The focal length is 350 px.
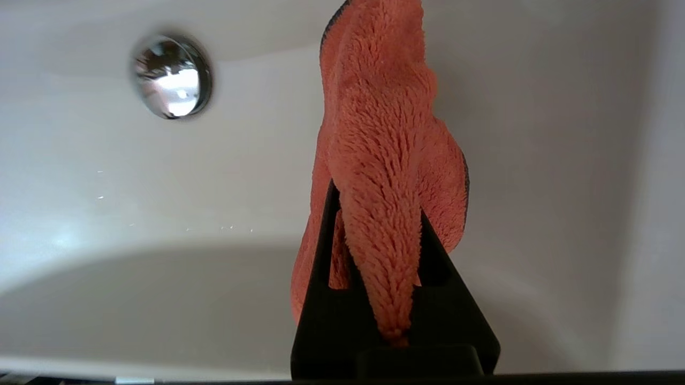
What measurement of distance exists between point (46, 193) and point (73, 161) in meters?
0.053

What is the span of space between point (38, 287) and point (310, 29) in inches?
16.07

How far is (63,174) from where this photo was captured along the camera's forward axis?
0.361m

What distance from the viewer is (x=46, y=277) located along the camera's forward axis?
38.3 centimetres

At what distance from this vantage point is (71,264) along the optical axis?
1.262 ft

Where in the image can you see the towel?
[385,134]

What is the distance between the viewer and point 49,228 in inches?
14.86

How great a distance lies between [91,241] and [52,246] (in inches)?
1.93

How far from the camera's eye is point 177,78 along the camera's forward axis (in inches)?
10.81

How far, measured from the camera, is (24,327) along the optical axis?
0.347 metres

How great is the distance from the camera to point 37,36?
325 millimetres

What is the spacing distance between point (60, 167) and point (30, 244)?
0.327 ft

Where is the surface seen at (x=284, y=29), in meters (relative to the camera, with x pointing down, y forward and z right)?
(-0.116, 0.241, -0.042)

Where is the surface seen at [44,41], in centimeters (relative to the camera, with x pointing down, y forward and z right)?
(-14.5, 32.4, -28.5)

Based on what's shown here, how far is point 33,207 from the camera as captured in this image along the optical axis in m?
0.370
